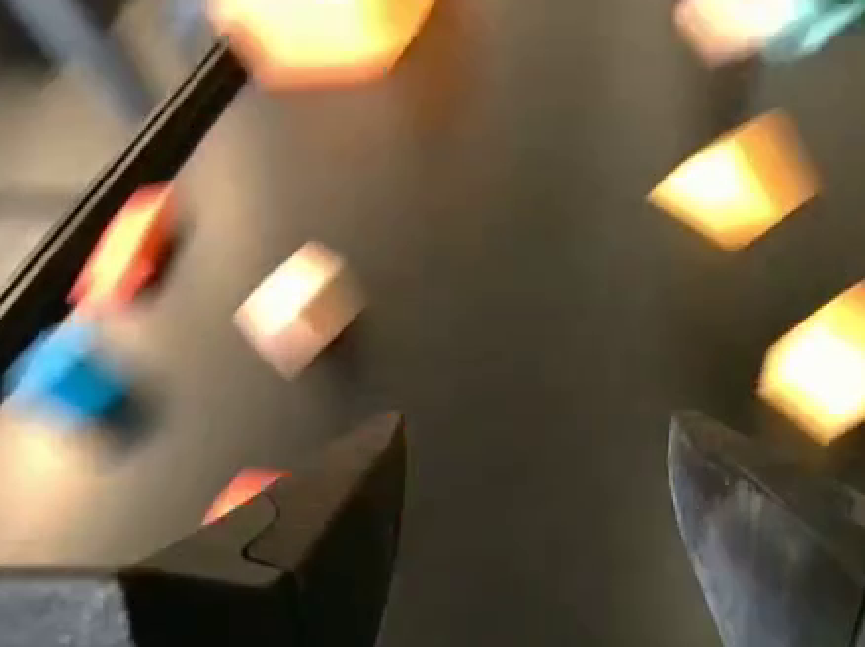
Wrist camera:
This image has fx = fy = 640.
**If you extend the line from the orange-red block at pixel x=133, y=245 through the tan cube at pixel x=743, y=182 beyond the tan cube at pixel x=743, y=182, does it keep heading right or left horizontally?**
Right

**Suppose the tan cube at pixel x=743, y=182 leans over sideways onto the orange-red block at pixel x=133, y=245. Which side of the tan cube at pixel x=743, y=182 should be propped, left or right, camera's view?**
Left

